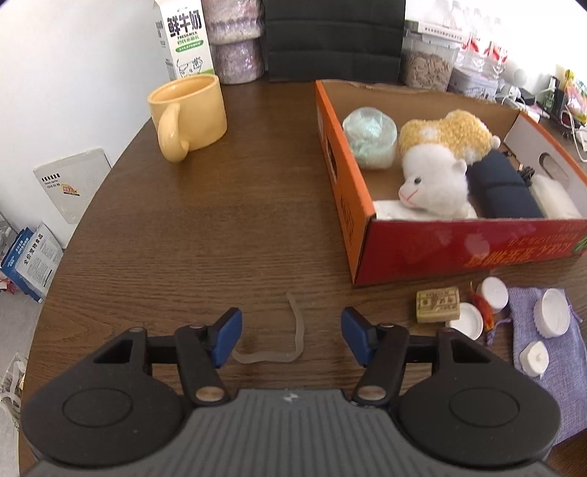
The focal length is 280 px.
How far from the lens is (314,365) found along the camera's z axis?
0.162 m

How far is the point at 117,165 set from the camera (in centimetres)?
32.1

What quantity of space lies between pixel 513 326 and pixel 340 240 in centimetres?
16.4

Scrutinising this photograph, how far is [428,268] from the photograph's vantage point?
180 mm

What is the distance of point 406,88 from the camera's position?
0.288m

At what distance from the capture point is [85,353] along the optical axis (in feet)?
0.531

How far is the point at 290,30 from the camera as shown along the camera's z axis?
1.301 ft

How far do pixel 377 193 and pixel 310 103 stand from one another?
0.227 m

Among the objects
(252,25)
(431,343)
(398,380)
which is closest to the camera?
(398,380)

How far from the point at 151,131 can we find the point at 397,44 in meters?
0.461

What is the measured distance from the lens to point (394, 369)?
7.0 cm

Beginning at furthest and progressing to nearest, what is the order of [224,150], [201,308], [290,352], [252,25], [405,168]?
1. [252,25]
2. [224,150]
3. [405,168]
4. [201,308]
5. [290,352]

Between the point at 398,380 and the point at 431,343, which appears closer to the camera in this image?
the point at 398,380

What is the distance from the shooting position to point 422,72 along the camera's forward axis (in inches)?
17.02

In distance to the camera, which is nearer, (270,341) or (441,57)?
(270,341)

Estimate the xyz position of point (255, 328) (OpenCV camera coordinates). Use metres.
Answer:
(-0.026, 0.061, 0.179)

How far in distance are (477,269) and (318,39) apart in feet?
1.502

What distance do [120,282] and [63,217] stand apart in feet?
3.675

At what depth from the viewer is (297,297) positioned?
0.193 metres

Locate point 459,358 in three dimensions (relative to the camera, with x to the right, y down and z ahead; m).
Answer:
(0.058, 0.041, 0.077)

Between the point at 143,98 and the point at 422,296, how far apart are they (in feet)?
2.457

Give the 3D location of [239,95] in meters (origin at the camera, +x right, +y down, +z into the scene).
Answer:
(-0.095, -0.252, 0.434)

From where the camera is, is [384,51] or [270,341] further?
[384,51]
